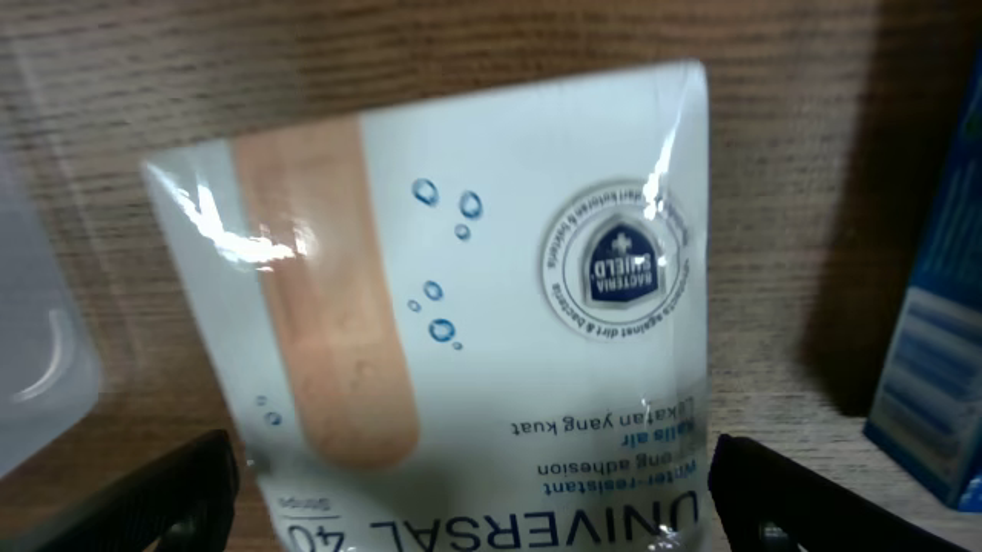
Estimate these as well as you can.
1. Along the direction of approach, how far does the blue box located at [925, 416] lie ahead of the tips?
Roughly 0.5 cm.
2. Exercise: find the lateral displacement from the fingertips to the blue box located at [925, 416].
Estimate: 8.6 cm to the right.
